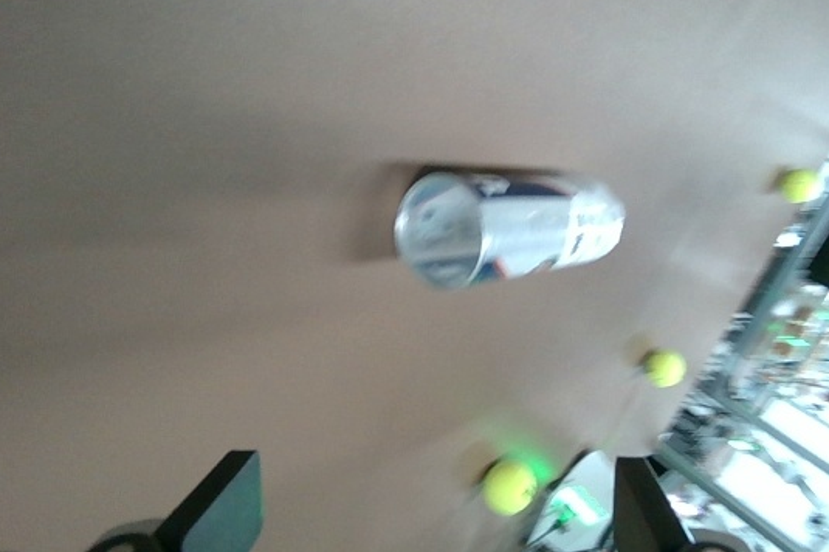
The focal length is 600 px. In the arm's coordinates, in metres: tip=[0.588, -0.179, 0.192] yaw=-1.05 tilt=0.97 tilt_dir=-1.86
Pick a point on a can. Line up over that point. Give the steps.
Can: at (468, 228)
Spot straight below the gripper: (130, 192)
Gap right in the picture ≈ 0.160 m
Gap up in the picture ≈ -0.085 m
Picture right, in the arm's axes = (cos(yaw), sin(yaw)) = (cos(-1.05), sin(-1.05)) = (0.498, -0.867)
Picture up, in the arm's axes = (-sin(yaw), cos(yaw)) = (0.867, 0.498)
Move = gap right × picture right + gap up × picture up = 0.160 × (0.498, -0.867) + (-0.085) × (0.867, 0.498) = (0.006, -0.181) m
Target = tip + move = (0.588, -0.179) + (0.006, -0.181) = (0.594, -0.360) m
Length of the move = √(0.006² + (-0.181)²) = 0.181 m
Lined up before moving (within 0.02 m)? 0.181 ≥ 0.02, so no
